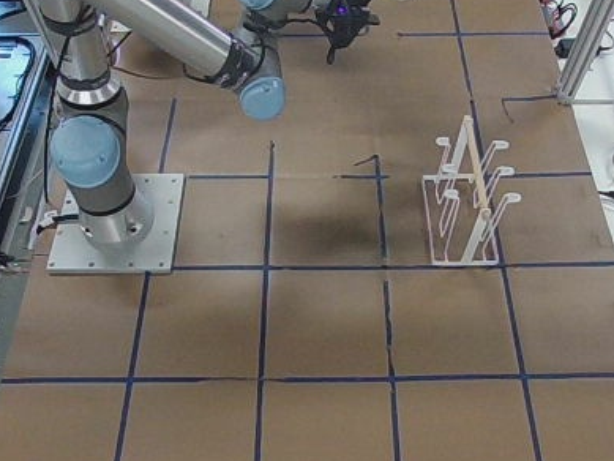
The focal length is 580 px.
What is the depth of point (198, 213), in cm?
125.3
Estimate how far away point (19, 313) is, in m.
1.143
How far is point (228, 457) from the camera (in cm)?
99.6
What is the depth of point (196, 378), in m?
1.064
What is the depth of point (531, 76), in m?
1.450
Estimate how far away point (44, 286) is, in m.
1.159
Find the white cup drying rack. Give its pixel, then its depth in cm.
(477, 212), 102.5 cm
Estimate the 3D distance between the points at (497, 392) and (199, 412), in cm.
53.4
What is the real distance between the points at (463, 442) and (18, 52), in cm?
252.6
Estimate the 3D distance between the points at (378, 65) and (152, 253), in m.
0.760
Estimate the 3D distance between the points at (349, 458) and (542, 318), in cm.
45.9
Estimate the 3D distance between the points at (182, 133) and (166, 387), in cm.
62.9
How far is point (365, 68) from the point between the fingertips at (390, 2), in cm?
34.6
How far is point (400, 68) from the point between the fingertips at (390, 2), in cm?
34.9
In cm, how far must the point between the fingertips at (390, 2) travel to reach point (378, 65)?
35.4
